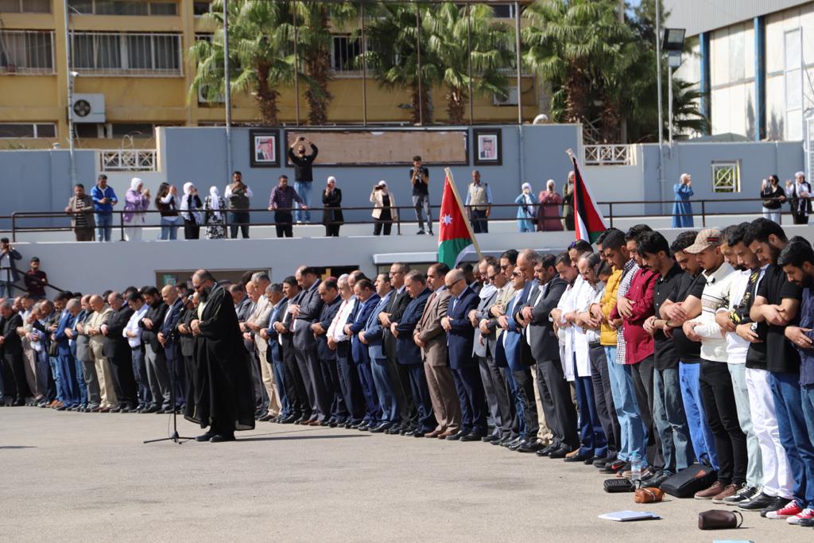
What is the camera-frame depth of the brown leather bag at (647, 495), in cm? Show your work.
Opposite edges: (634, 495), (664, 494)
Real size across the view ≈ 22.5 cm
Apparent size = √((664 - 634)² + (495 - 494)²) = 30 px
Focal length ≈ 1310 px
Distance from the camera = focal length × real size / apparent size = 1310 × 22.5 / 30 = 982.5 cm
